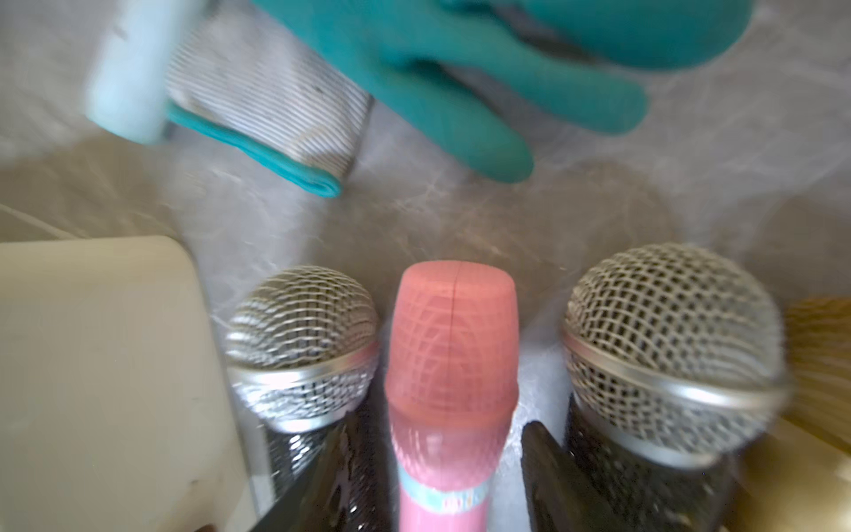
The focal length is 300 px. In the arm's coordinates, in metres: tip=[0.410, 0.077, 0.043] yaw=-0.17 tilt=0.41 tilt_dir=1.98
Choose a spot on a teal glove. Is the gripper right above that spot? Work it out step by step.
Teal glove: at (459, 91)
Going straight down, the gripper lands at: (433, 437)
Offset right in the picture ~ 0.004 m
Offset up in the picture ~ 0.103 m
Picture right, in the arm's axes = (cos(yaw), sin(yaw)) = (cos(-0.17), sin(-0.17)) = (0.986, -0.169)
Picture up, in the arm's axes = (-sin(yaw), cos(yaw)) = (0.169, 0.986)
Move = offset right * picture right + offset up * picture up = 0.004 * (0.986, -0.169) + 0.103 * (0.169, 0.986) = (0.021, 0.101) m
Target = tip + move = (0.410, 0.077) + (0.021, 0.101) = (0.431, 0.178) m
Length of the move = sqrt(0.021**2 + 0.101**2) = 0.103 m
Lined up (within 0.02 m)? 0.103 >= 0.02, so no
